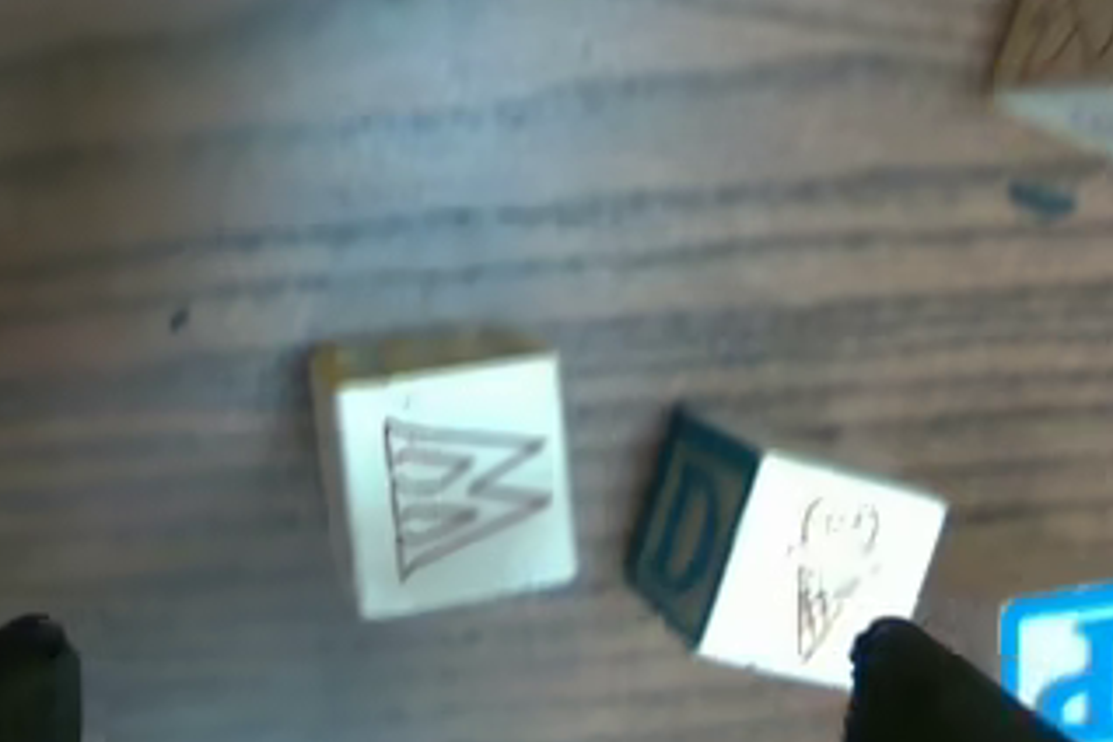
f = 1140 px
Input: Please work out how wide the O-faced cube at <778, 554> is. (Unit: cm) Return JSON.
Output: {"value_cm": 3.9}
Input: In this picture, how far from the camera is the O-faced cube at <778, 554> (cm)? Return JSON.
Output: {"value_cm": 15.4}
